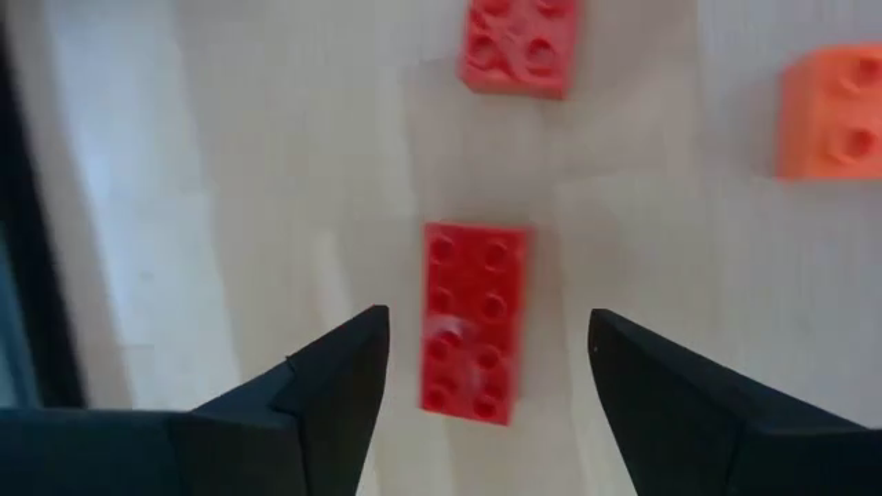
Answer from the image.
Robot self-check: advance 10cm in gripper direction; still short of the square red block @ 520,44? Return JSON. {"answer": false}
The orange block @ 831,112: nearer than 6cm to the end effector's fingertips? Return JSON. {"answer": false}
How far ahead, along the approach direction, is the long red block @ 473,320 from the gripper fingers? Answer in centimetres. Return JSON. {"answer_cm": 2.4}
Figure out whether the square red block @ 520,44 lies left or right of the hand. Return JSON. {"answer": "right"}
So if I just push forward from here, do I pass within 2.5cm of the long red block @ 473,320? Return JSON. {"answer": true}
